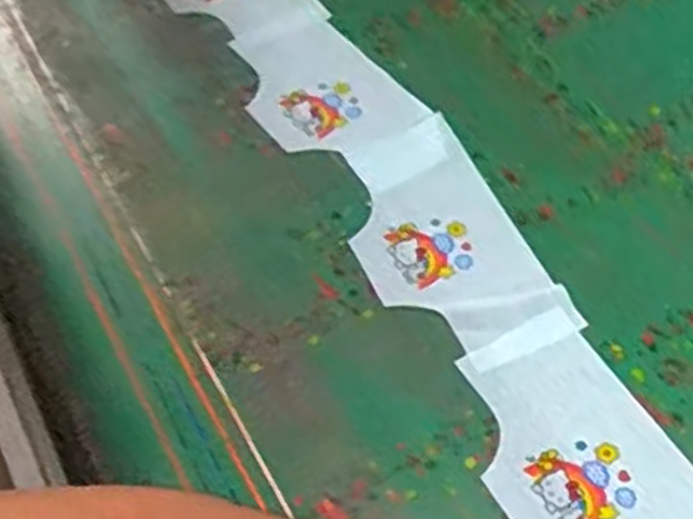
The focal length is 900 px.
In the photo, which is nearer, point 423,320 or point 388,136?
point 423,320

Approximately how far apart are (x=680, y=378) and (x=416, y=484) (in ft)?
0.81

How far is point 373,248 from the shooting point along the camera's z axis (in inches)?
34.46

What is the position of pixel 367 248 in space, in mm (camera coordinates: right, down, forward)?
(22, -8, 876)

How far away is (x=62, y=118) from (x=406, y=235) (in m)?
0.40

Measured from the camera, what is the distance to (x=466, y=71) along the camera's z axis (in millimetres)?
1077

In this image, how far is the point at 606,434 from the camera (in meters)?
0.73

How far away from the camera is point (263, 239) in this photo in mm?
895

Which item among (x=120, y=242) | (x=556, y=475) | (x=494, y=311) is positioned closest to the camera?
(x=556, y=475)

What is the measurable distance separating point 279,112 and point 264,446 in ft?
1.32

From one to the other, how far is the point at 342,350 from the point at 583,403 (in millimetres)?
215

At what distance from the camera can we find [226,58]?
3.479ft

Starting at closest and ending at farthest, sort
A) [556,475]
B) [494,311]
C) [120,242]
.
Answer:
1. [556,475]
2. [494,311]
3. [120,242]

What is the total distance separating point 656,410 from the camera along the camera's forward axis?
2.413 ft

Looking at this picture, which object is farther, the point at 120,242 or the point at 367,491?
the point at 120,242

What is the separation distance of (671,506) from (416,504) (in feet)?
0.67

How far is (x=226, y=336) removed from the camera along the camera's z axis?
82.0 cm

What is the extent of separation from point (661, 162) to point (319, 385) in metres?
0.43

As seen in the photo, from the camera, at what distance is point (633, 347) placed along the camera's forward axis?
773 mm

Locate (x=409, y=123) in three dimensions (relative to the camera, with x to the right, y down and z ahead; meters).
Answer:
(0.067, -0.139, 0.969)

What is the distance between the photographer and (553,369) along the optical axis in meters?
0.77

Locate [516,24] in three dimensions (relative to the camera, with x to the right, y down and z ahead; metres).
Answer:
(0.202, -0.271, 1.096)

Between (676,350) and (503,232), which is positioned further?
(503,232)
